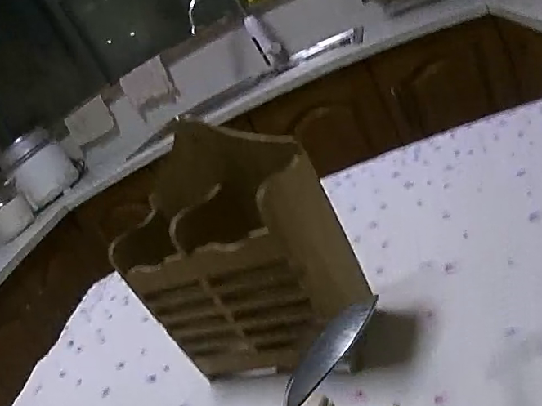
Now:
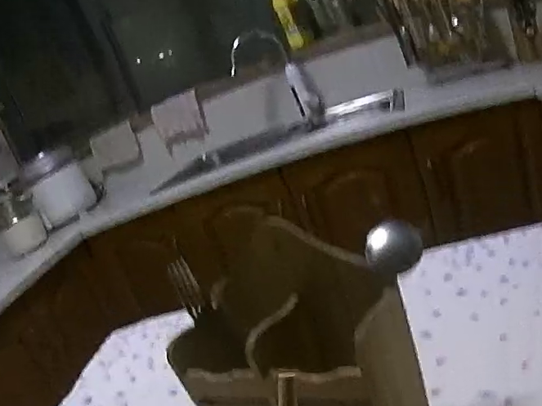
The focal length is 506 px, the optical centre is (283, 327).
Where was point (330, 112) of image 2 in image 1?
[294, 57]
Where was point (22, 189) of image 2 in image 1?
[5, 176]
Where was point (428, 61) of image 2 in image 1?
out of view
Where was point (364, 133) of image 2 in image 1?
[324, 69]
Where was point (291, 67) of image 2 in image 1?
[250, 19]
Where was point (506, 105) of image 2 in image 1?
[461, 25]
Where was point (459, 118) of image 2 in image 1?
[416, 43]
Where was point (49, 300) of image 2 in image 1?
[41, 274]
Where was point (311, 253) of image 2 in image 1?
[225, 141]
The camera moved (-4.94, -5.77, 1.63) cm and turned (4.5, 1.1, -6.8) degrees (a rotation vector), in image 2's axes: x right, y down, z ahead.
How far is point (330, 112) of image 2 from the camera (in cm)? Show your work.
In image 1: (294, 57)
Lens distortion: too large to triangulate
Estimated depth ≈ 160.5 cm
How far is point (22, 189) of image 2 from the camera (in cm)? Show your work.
In image 1: (5, 176)
Lens distortion: too large to triangulate
Estimated depth ≈ 168.4 cm
